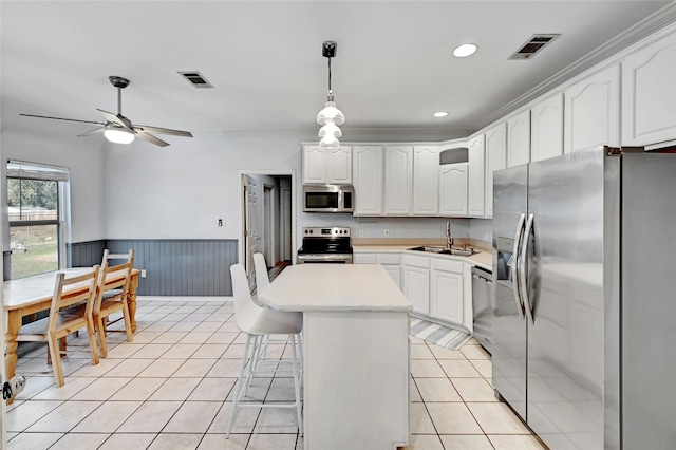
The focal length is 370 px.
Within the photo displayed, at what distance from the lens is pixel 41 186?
4.30 metres

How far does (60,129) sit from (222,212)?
2.13 m

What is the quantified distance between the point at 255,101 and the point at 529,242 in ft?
9.75

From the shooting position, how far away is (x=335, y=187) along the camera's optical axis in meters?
4.71

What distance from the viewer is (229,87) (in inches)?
134

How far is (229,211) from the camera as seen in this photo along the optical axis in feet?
17.1

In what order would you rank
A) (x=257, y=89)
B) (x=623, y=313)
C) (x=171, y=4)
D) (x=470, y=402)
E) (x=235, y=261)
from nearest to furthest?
(x=623, y=313)
(x=171, y=4)
(x=470, y=402)
(x=257, y=89)
(x=235, y=261)

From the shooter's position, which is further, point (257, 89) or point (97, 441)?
point (257, 89)

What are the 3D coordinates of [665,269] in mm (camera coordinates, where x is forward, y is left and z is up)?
(1652, -1481, -203)

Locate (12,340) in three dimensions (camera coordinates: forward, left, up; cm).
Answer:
(261, 232, -82)

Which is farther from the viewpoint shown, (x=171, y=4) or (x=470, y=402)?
(x=470, y=402)

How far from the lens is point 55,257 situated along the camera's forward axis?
4.49 m

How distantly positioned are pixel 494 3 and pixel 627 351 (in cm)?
193

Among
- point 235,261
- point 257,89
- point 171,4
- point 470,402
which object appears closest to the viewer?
point 171,4

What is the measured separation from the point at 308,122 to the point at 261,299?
3.04 metres

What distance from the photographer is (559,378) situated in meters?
1.91

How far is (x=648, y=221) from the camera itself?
1.65 m

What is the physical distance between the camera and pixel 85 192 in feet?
16.0

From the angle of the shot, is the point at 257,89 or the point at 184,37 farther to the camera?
the point at 257,89

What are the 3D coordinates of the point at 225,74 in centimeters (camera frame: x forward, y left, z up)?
(309, 95, 127)

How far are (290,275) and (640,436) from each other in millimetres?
2133

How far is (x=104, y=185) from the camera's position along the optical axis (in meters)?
5.22

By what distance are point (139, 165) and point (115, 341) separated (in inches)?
103
